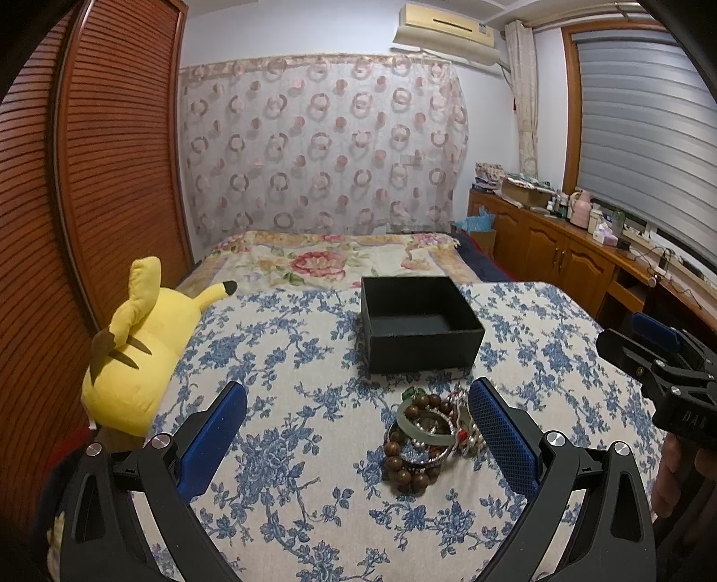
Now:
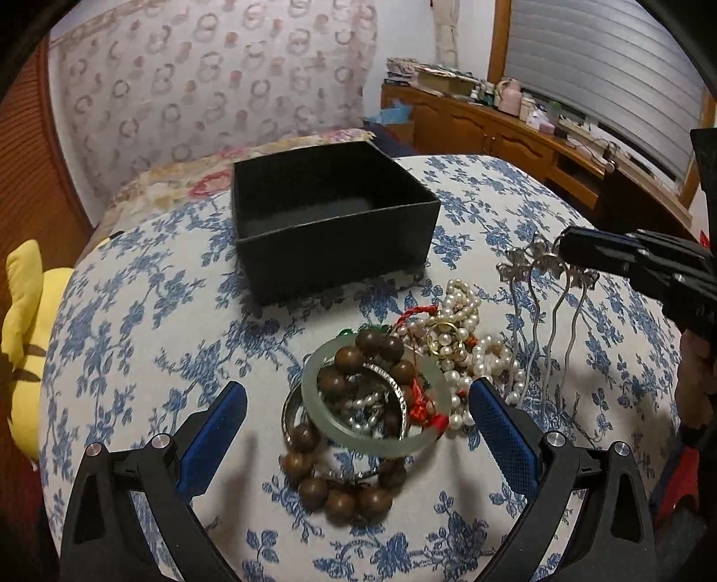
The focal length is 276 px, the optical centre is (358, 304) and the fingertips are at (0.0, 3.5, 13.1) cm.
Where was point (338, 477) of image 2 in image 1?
[408, 461]
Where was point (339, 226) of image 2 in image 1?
[425, 338]
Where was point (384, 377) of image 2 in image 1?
[440, 415]
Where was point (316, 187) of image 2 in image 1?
[413, 303]
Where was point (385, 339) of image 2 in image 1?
[441, 403]
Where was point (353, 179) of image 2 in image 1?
[436, 303]
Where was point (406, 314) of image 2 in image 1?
[453, 393]
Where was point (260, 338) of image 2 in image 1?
[368, 390]
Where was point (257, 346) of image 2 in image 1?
[366, 394]
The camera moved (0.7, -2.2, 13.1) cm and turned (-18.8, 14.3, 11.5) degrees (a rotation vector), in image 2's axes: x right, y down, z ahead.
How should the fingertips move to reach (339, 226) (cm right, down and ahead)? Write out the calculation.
Match in image 1: (425, 338)
Lens distortion: too large to triangulate
Estimated depth: about 15.0 cm
Right of the camera: about -1.0 cm
Down from the camera: about -4.4 cm
From the fingertips = (right, down, depth) - fingertips = (-1.0, -4.4, 15.0) - (0.0, 3.5, 13.1) = (-1.0, -7.9, 1.9) cm
Would the fingertips close on that exact spot? no
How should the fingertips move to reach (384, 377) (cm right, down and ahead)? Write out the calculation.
Match in image 1: (440, 415)
Lens distortion: too large to triangulate
Estimated depth: about 12.3 cm
Right of the camera = (x - centre x) * depth / focal length = (384 - 358) * 12.3 / 276 = 1.2 cm
Down from the camera = (y - centre y) * depth / focal length = (377 - 304) * 12.3 / 276 = 3.3 cm
From the fingertips = (right, down, depth) - fingertips = (1.2, 3.3, 12.3) - (0.0, 3.5, 13.1) = (1.2, -0.2, -0.8) cm
Would the fingertips close on that exact spot? yes
